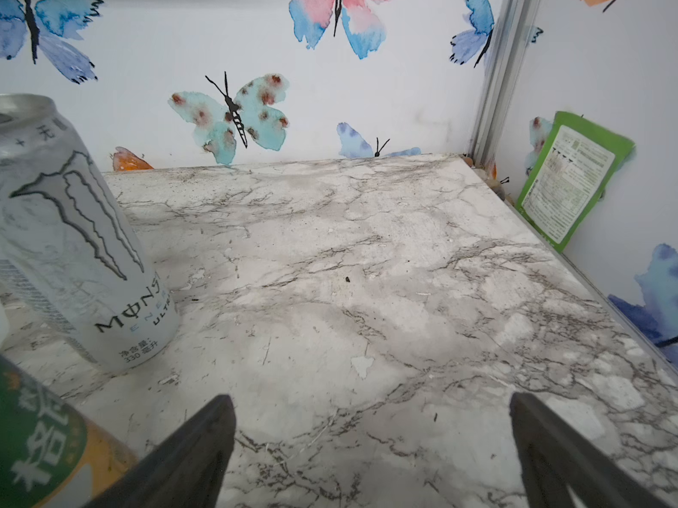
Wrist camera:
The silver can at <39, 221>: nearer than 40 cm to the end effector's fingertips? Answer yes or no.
Yes
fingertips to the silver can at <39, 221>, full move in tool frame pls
Left: 14.4 cm, up: 4.2 cm and forward: 5.4 cm
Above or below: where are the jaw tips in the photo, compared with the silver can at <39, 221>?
Below
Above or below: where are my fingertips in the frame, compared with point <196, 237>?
Below
